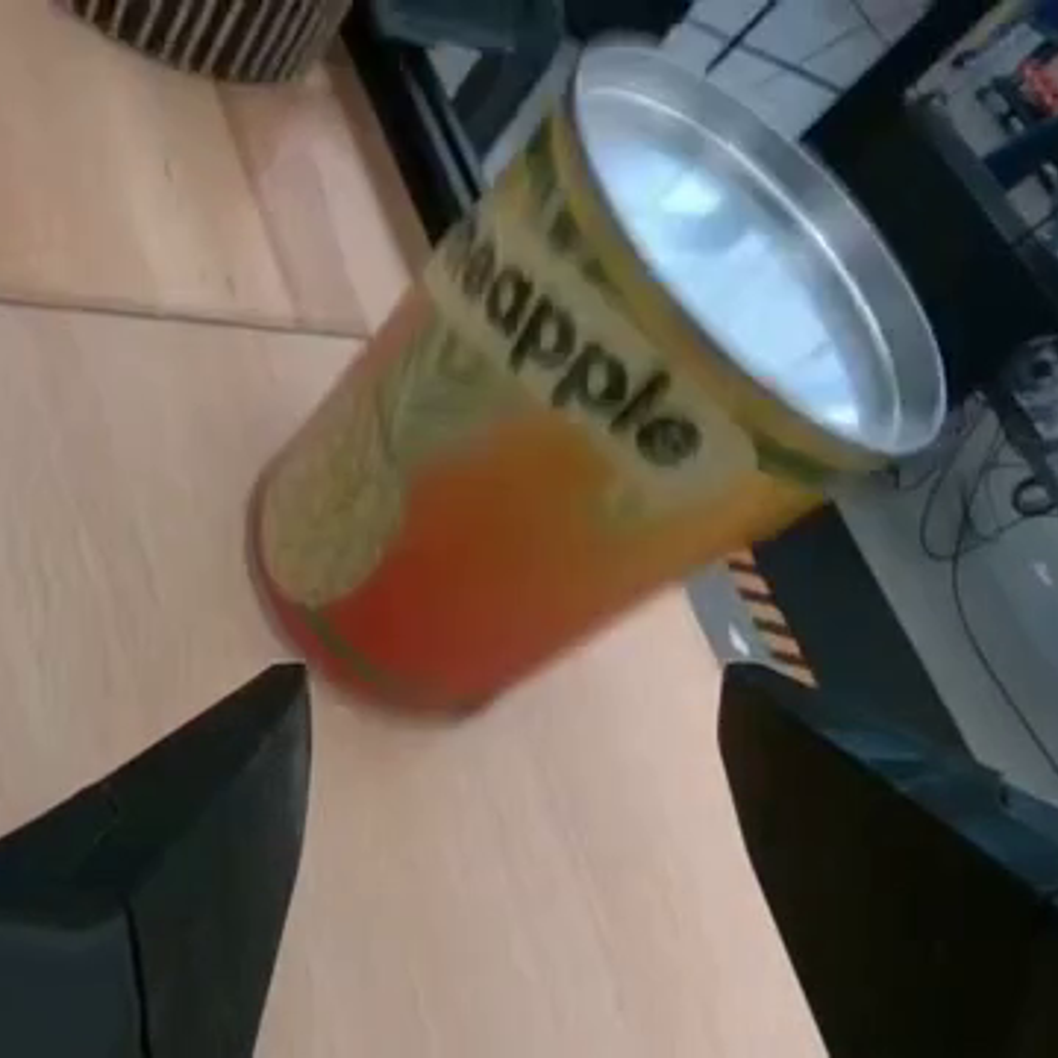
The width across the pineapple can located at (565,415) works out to 6 centimeters.
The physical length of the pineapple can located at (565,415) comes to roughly 11 centimeters.
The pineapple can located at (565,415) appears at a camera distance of 12 centimeters.
